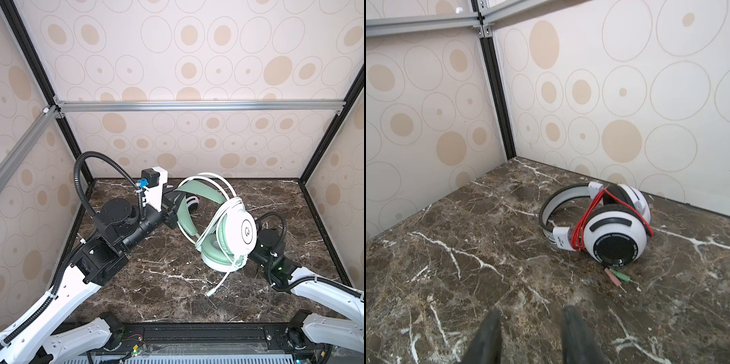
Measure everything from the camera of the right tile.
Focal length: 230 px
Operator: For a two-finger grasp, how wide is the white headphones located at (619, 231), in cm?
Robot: roughly 12.9 cm
